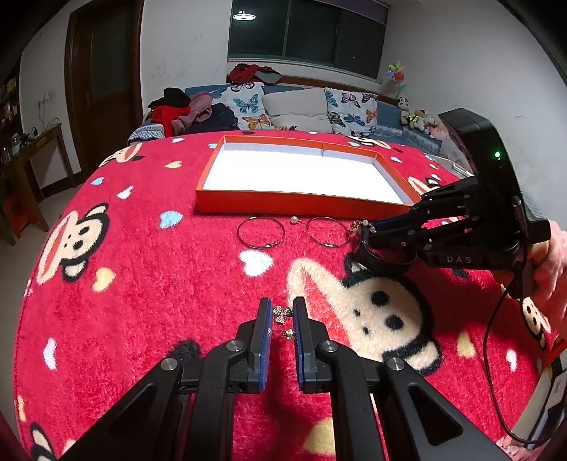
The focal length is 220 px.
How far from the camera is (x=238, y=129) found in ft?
4.241

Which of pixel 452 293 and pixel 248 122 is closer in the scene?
pixel 452 293

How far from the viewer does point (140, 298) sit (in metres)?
0.154

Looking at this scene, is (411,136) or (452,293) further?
(411,136)

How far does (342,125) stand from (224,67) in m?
1.179

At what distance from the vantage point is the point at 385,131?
6.177 feet

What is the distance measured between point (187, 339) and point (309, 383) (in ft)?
0.362

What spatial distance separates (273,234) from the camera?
0.736 feet

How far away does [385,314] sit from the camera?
0.169 meters

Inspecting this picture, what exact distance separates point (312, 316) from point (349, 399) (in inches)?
4.45

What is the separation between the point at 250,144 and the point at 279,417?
38.9cm

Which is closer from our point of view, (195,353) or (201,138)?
(195,353)

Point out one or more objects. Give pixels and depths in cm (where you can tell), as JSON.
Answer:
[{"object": "side table", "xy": [32, 149]}, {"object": "dark wooden door", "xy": [103, 82]}, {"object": "loose pearl", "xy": [293, 221], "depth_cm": 23.9}, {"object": "orange tray", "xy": [284, 203], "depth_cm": 23.5}, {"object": "red monkey-print blanket", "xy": [142, 284], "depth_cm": 16.4}]

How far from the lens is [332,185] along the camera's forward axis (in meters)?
0.308

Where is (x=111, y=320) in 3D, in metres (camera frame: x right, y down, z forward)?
(-0.146, 0.062, 0.134)

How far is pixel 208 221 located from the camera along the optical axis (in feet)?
0.756

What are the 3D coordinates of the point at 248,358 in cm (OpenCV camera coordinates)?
(-1.3, 4.2, 7.4)

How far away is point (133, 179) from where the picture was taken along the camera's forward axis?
288 mm
